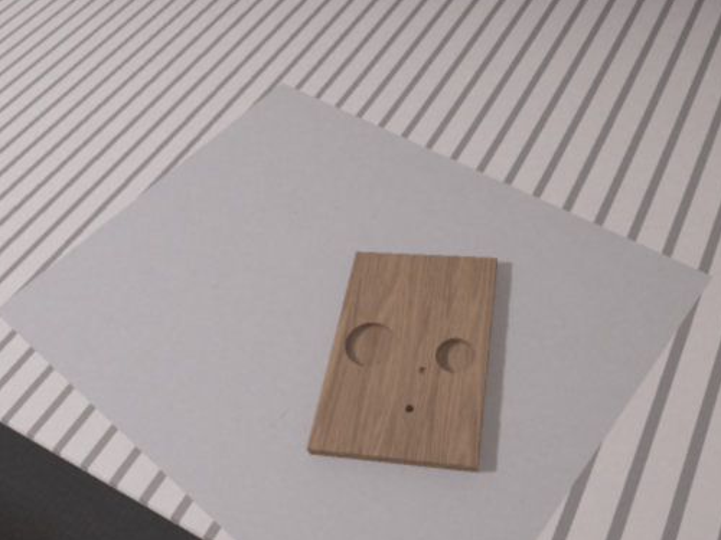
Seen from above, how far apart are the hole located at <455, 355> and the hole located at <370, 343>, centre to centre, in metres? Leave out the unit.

0.061

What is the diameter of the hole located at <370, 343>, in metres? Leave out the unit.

0.037

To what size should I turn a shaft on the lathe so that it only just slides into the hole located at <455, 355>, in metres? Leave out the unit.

0.028

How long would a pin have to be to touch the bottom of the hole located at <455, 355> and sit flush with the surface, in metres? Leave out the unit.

0.007

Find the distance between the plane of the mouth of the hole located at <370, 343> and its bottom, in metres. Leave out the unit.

0.005

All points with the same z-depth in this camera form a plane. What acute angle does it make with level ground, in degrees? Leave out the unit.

40

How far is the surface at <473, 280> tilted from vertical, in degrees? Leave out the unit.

90

